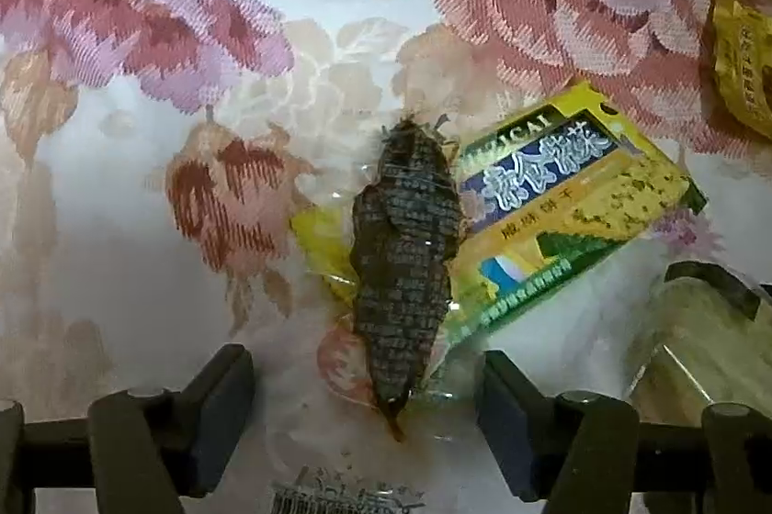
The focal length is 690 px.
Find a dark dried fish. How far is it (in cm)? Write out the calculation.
Position in the image: (403, 270)
Opposite edges: (353, 269), (450, 281)
Apparent size = sqrt((450 - 353)**2 + (281 - 269)**2) = 98 px
Real size ~ 2.3 cm
Depth = focal length * real size / apparent size = 690 * 2.3 / 98 = 16.2 cm
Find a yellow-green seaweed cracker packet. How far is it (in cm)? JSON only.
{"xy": [569, 206], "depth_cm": 17.7}
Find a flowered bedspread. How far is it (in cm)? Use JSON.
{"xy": [137, 4], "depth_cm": 18.9}
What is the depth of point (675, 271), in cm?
16.0
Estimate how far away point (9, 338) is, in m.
0.156
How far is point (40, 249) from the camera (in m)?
0.166
